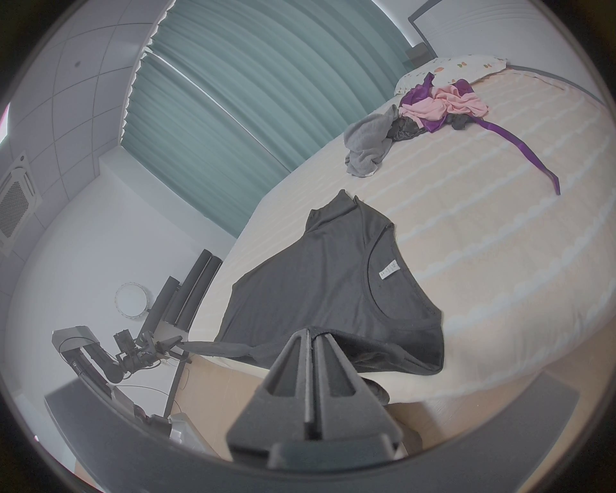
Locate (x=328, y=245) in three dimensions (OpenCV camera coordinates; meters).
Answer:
(0.048, -0.001, 0.372)

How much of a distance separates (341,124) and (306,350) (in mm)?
1792

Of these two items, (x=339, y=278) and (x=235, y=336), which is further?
(x=235, y=336)

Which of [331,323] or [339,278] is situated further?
[339,278]

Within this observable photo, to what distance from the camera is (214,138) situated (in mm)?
1580

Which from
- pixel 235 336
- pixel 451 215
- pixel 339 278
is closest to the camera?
pixel 451 215

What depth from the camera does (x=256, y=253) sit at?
71.1 cm

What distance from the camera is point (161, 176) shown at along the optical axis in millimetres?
1949

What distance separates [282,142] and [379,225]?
170.0 centimetres

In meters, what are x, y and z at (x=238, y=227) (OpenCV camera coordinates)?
(-1.140, -0.311, 2.619)

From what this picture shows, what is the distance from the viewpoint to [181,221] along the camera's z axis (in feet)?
7.01

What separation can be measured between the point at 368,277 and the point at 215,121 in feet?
7.12

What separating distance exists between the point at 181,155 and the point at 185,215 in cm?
90.2

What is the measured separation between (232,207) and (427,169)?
248.2 cm

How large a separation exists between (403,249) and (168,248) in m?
2.74

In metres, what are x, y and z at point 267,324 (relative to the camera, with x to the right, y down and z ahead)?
(-0.093, 0.180, 0.358)

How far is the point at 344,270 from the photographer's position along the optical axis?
0.30 metres

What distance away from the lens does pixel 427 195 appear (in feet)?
0.84

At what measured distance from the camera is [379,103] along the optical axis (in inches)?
45.23

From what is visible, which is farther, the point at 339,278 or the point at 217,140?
the point at 217,140

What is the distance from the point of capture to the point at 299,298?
33.8 cm

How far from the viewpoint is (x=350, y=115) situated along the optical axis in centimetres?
127.4

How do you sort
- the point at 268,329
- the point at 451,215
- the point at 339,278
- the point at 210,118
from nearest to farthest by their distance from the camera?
the point at 451,215 → the point at 339,278 → the point at 268,329 → the point at 210,118
